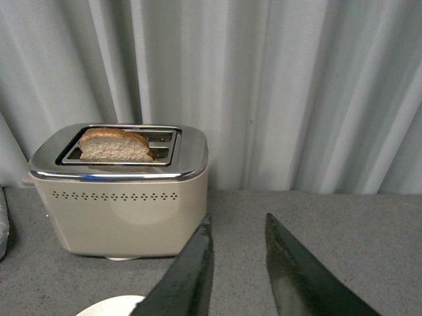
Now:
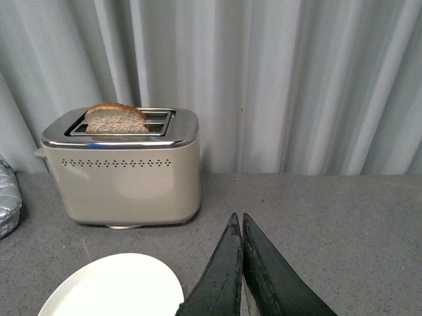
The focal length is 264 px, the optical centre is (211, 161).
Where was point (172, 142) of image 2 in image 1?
[179, 174]
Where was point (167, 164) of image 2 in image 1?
[174, 197]
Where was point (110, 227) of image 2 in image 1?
[108, 258]
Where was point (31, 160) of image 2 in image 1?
[21, 174]
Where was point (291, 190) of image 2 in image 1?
[303, 212]
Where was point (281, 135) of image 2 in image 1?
[294, 152]
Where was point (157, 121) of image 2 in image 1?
[161, 144]
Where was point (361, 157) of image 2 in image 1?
[378, 175]
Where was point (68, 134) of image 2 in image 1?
[60, 162]
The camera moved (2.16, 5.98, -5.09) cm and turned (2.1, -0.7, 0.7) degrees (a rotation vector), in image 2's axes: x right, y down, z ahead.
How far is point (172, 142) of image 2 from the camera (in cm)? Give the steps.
Match in image 1: (179, 174)
Lens distortion: small
Corrected for the turn = (179, 174) rotated by (-2.1, 0.7, -0.7) degrees = (182, 184)
Parallax in y = 184 − 142 = 42 px
Pixels from centre = 184 − 161 = 23 px
Depth = (focal length × move down − pixels from centre × move ahead) / parallax = (264 × 5.98 − 23 × (-5.09)) / 42 = (1578.72 − (-117.07)) / 42 = 1695.79 / 42 = 40.4 cm
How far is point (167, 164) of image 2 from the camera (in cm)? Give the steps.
Match in image 1: (174, 197)
Lens distortion: small
Corrected for the turn = (174, 197) rotated by (-2.1, 0.7, -0.7) degrees = (178, 207)
Parallax in y = 207 − 164 = 43 px
Pixels from centre = 207 − 161 = 46 px
Depth = (focal length × move down − pixels from centre × move ahead) / parallax = (264 × 5.98 − 46 × (-5.09)) / 43 = (1578.72 − (-234.14)) / 43 = 1812.86 / 43 = 42.2 cm
